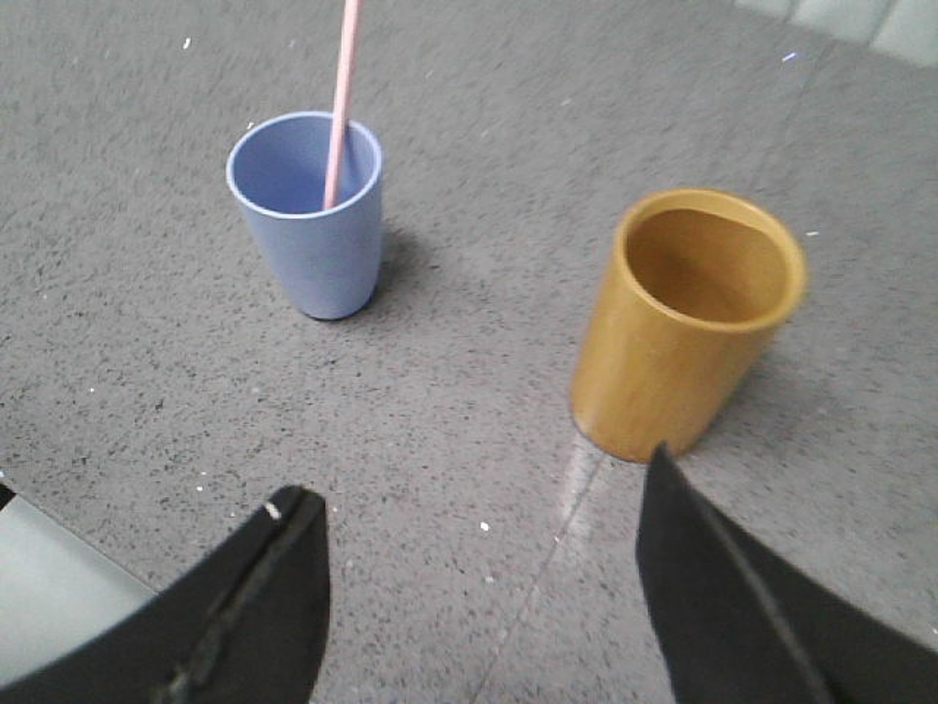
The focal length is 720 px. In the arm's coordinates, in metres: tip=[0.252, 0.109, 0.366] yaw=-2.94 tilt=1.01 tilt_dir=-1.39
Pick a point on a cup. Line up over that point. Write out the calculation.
Cup: pixel (705, 279)
Spot straight below the gripper: below the picture
Offset right in the picture ≈ 0.121 m
Offset up in the picture ≈ 0.196 m
Picture right, in the arm's axes = (cos(yaw), sin(yaw)) = (cos(-2.94), sin(-2.94)) = (-0.980, -0.200)
Picture up, in the arm's axes = (-sin(yaw), cos(yaw)) = (0.200, -0.980)
Move = offset right × picture right + offset up × picture up = 0.121 × (-0.980, -0.200) + 0.196 × (0.200, -0.980) = (-0.079, -0.216) m
New position = tip + move = (0.252, 0.109) + (-0.079, -0.216) = (0.173, -0.107) m
Length of the move = √((-0.079)² + (-0.216)²) = 0.230 m
Already lined up (within 0.02 m)? 0.230 ≥ 0.02, so no
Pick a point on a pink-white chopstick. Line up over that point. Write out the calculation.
Pink-white chopstick: pixel (343, 77)
Spot straight below the gripper: below the picture
Offset right in the picture ≈ -0.062 m
Offset up in the picture ≈ 0.287 m
Picture right, in the arm's axes = (cos(yaw), sin(yaw)) = (cos(-2.94), sin(-2.94)) = (-0.980, -0.200)
Picture up, in the arm's axes = (-sin(yaw), cos(yaw)) = (0.200, -0.980)
Move = offset right × picture right + offset up × picture up = -0.062 × (-0.980, -0.200) + 0.287 × (0.200, -0.980) = (0.118, -0.269) m
New position = tip + move = (0.252, 0.109) + (0.118, -0.269) = (0.370, -0.160) m
Length of the move = √(0.118² + (-0.269)²) = 0.294 m
Already lined up (within 0.02 m)? 0.294 ≥ 0.02, so no
